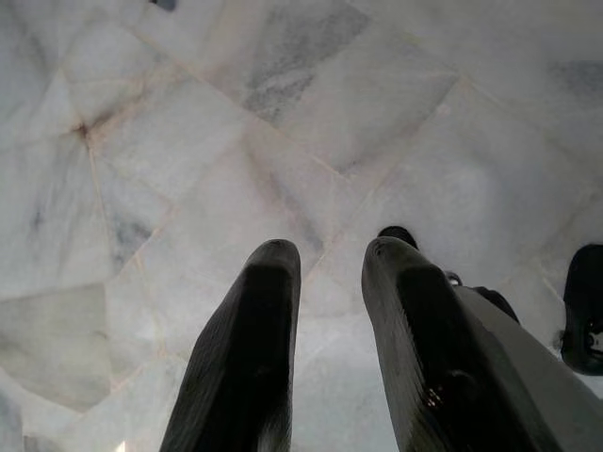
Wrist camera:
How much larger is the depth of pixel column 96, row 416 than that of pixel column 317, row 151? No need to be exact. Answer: Roughly 12 centimetres.
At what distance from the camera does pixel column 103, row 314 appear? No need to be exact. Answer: Its depth is about 77 centimetres.
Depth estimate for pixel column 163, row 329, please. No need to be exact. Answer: It's about 74 centimetres away.
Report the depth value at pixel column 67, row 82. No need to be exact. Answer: Roughly 80 centimetres.
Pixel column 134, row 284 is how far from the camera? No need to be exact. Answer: I'd say 75 centimetres.
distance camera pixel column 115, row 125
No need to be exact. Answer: Somewhere near 76 centimetres.
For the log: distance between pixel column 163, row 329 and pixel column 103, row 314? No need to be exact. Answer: My estimate is 14 centimetres.
